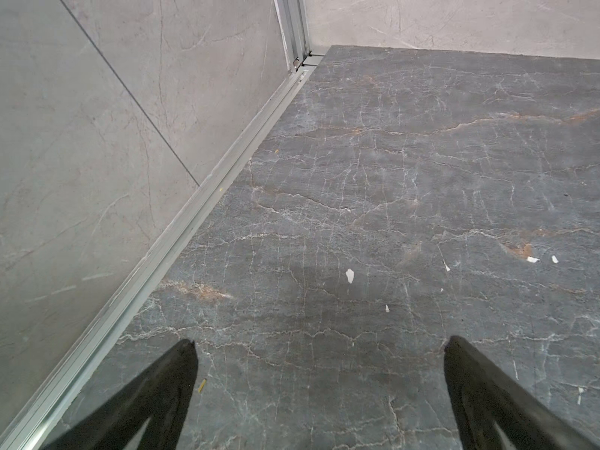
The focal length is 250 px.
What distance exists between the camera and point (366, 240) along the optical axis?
0.667ft

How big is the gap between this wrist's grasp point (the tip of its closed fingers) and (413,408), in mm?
93

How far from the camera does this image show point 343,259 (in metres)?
0.199

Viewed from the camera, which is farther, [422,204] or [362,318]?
[422,204]

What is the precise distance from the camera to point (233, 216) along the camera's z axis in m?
0.247

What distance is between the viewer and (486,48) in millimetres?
308

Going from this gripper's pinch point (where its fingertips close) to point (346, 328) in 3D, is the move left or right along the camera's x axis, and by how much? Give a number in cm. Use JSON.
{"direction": "right", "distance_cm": 2.6}

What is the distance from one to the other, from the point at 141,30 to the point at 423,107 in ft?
0.967

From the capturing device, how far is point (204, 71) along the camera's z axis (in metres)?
0.309

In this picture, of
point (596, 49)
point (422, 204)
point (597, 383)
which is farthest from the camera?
point (596, 49)

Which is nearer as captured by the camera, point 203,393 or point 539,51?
point 203,393

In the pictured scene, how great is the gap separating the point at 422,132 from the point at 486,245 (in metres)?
0.127

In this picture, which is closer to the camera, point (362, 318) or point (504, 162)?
point (362, 318)

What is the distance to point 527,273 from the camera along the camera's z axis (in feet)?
0.537

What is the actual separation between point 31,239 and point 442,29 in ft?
1.629

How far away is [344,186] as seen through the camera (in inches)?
9.30

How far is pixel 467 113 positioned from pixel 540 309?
192 millimetres

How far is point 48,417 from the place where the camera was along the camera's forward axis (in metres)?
0.200

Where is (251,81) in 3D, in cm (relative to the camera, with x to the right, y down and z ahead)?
(-7.2, -20.2, 37.8)

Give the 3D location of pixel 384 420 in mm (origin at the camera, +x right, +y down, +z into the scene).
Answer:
(49, 105, 145)

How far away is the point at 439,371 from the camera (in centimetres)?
15.0

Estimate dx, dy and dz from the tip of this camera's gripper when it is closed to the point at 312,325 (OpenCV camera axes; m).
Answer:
(0.003, 0.019, 0.085)

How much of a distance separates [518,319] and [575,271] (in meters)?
0.055

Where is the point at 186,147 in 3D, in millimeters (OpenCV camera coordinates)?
(-138, -90, 318)

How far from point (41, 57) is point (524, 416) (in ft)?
1.052

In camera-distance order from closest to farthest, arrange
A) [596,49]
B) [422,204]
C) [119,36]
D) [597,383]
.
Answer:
[597,383] < [422,204] < [119,36] < [596,49]

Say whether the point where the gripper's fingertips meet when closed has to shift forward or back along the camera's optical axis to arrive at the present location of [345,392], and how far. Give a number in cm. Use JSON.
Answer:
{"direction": "forward", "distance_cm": 6.1}
